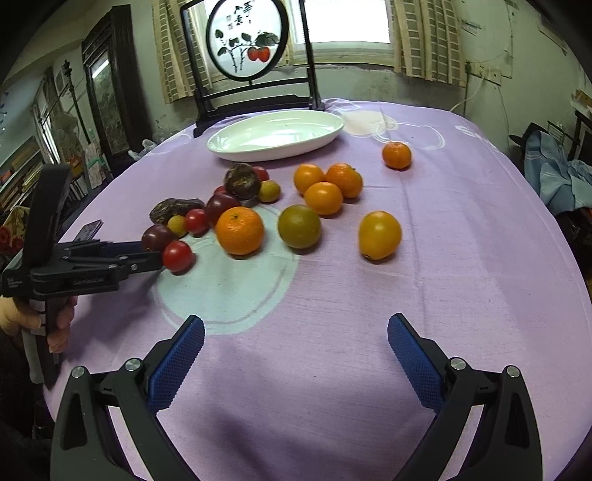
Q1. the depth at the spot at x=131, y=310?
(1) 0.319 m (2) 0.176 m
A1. 2

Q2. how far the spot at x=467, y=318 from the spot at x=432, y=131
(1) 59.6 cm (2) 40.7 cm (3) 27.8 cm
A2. 2

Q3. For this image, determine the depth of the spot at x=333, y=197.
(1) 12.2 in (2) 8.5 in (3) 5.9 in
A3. 2

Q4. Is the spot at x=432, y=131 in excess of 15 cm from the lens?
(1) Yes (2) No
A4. 1

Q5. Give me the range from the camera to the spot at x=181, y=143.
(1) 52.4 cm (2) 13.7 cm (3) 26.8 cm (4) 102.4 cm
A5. 1

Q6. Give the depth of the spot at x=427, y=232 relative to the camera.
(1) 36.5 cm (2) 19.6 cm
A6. 2

